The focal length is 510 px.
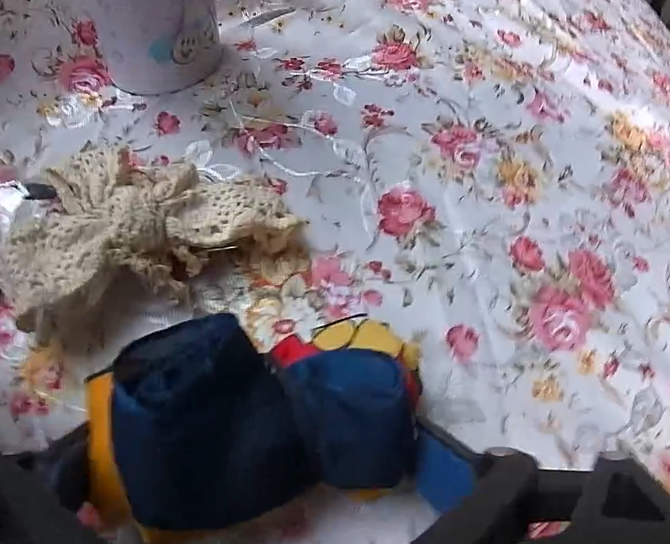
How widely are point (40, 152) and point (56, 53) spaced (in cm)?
6.4

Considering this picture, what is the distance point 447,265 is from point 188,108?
0.14 metres

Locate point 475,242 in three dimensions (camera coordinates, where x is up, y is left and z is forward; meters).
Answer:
(0.012, -0.057, 0.203)

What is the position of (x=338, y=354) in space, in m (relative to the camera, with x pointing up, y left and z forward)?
(-0.019, -0.001, 0.122)

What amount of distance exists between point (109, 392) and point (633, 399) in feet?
0.60

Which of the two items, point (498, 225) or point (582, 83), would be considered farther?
point (582, 83)

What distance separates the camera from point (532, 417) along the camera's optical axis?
0.549 ft

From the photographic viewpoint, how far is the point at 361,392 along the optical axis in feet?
0.38

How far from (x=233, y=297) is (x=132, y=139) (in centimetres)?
9.6

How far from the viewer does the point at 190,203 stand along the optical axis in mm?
175

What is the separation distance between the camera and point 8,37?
208 millimetres

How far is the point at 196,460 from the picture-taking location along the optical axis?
0.10 meters

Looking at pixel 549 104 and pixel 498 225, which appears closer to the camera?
pixel 498 225

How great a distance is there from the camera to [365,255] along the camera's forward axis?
7.63 inches

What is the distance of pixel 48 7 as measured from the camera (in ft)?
0.73

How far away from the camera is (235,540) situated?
0.14 metres

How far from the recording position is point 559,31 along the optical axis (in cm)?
30.5

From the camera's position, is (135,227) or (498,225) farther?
(498,225)

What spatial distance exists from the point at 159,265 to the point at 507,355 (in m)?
0.12

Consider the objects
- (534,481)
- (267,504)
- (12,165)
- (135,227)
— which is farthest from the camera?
(12,165)

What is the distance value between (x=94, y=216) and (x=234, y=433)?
9.3 centimetres

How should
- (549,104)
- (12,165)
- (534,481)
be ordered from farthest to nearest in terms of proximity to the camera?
(549,104)
(12,165)
(534,481)

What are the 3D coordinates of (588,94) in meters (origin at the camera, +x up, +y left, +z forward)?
(0.105, -0.153, 0.270)
